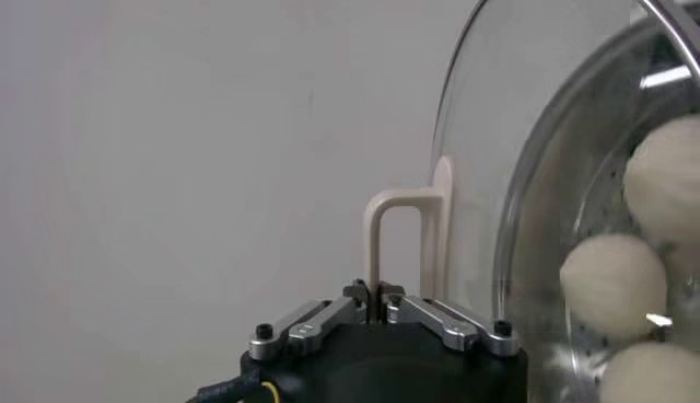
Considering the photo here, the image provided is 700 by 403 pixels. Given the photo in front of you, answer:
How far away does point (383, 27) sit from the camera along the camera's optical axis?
51.0cm

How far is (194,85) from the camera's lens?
51.4 centimetres

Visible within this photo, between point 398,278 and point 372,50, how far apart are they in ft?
1.067

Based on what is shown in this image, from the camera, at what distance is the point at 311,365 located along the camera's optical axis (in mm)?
144

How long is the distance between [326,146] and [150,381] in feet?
1.402

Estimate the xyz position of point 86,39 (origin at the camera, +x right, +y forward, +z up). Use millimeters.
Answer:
(-378, 513, 240)

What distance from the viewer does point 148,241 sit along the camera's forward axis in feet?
1.711

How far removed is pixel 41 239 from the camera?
0.529 m

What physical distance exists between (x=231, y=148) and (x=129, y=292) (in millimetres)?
259

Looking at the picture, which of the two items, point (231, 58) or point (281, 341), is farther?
point (231, 58)

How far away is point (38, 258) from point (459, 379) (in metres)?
0.639

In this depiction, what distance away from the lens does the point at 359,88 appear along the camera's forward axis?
51.0 cm

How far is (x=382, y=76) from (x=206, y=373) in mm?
498

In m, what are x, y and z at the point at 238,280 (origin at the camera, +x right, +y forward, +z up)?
(-0.159, 0.516, -0.105)

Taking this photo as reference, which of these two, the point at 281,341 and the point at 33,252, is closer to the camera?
the point at 281,341

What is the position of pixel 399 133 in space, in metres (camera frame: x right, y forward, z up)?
(0.070, 0.511, 0.105)

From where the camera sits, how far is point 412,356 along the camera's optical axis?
5.74 inches

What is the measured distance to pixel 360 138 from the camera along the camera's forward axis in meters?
0.510

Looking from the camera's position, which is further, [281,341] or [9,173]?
[9,173]

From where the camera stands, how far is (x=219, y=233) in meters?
0.518

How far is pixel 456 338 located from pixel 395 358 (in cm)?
2.8
